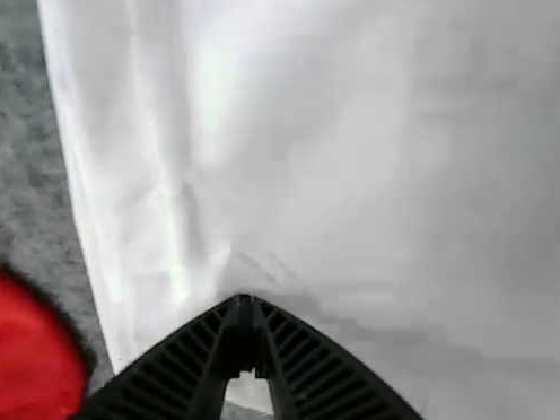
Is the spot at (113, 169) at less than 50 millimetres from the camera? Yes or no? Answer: No.
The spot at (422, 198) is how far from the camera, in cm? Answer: 12.1
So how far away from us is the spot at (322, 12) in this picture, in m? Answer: 0.100
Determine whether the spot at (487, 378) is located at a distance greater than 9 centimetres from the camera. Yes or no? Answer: Yes.
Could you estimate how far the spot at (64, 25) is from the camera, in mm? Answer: 100
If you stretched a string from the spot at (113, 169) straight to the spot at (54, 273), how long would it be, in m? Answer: 0.035
